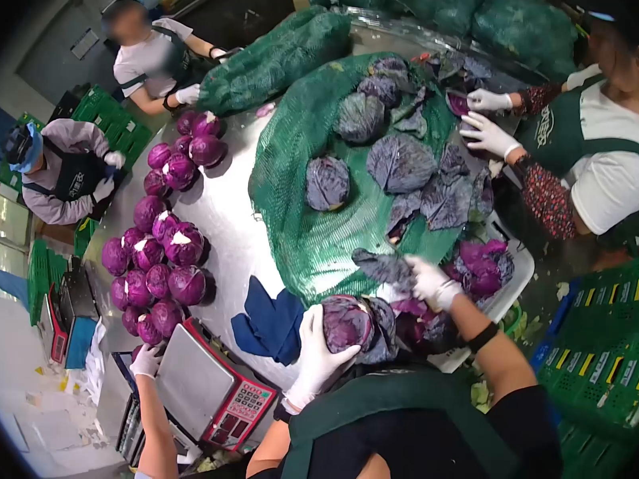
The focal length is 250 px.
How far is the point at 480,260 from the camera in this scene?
2.537ft

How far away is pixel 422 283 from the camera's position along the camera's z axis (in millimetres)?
449

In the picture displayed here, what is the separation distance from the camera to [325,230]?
0.625 m

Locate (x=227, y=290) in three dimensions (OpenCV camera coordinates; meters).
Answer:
(-0.257, 0.143, 0.645)

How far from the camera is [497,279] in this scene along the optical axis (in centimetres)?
76.2

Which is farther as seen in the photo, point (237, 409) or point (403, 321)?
point (403, 321)

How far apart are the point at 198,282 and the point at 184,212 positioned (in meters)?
0.295

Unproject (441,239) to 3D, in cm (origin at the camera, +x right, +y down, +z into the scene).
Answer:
(29.7, 0.1, 54.7)

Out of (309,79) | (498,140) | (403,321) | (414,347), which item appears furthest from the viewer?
(403,321)

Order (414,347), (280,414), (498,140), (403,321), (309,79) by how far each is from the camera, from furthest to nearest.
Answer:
(403,321) → (414,347) → (309,79) → (498,140) → (280,414)

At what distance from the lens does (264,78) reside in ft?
2.369

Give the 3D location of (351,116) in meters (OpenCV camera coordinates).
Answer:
(0.080, -0.314, 0.568)

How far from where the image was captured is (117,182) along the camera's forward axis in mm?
944

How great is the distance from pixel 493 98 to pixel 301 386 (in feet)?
2.821

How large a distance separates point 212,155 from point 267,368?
67.4cm

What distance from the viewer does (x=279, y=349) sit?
53.2 cm

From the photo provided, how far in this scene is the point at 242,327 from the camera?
58.7cm

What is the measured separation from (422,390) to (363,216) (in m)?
0.442

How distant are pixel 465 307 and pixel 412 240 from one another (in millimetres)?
223

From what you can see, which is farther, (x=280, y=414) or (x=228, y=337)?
(x=228, y=337)

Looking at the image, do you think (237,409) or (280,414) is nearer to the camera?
(280,414)

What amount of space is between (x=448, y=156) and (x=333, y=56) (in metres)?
0.570

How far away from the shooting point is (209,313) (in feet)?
2.135
